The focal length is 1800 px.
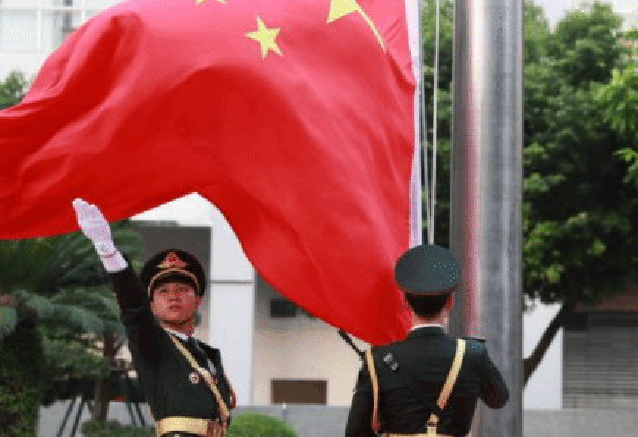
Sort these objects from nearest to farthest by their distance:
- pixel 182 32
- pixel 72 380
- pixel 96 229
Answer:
pixel 96 229, pixel 182 32, pixel 72 380

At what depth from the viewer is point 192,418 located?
7553 millimetres

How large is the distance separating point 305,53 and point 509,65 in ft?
3.45

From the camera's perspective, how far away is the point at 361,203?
844 centimetres

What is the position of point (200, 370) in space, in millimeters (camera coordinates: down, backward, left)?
(644, -7599, 504)

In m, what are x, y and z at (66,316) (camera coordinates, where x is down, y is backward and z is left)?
(1.09, -20.02, 2.82)

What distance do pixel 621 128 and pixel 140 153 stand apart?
16.8 meters

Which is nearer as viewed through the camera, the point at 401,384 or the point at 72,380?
the point at 401,384

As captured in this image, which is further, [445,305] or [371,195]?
[371,195]

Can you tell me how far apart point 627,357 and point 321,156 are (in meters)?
27.2

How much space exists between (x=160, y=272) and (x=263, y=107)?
3.65 feet

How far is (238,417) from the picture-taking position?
75.7 ft

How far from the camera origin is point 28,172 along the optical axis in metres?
8.21

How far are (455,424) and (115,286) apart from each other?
1481mm

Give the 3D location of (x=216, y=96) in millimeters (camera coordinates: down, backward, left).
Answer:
(-575, -8430, 482)

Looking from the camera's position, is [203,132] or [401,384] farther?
[203,132]

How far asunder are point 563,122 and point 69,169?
18.8 metres

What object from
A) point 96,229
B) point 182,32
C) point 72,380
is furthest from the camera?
point 72,380

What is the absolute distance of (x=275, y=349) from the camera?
3602 centimetres

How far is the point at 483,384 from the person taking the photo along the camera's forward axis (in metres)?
7.27

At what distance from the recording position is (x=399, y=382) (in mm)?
7171

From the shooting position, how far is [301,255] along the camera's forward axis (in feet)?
27.5

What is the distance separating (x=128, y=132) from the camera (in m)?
8.30
